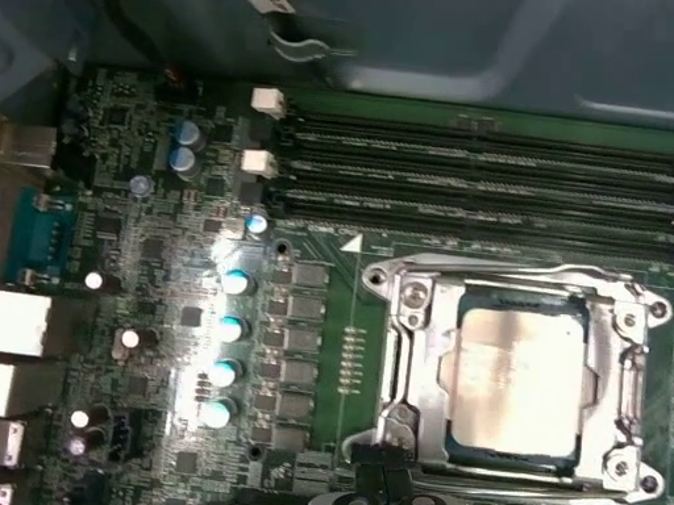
Prompt: please estimate depth for the cpu at (512,375)
Answer in mm.
Response: 161

Prompt: Let me check the distance from the cpu at (512,375) to the surface at (77,354). Answer in mm.
Response: 141

Prompt: Depth comparison between the surface at (546,9) and the surface at (317,336): which is farther?
Response: surface at (317,336)

Prompt: Is the surface at (528,165) in excess of 300mm from the lens?
Response: nope

Prompt: please estimate depth for the surface at (312,217)
Answer in mm.
Response: 176

